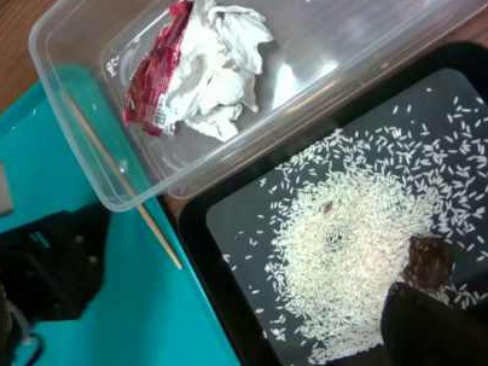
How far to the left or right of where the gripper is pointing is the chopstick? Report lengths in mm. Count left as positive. 109
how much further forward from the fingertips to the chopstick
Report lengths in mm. 250
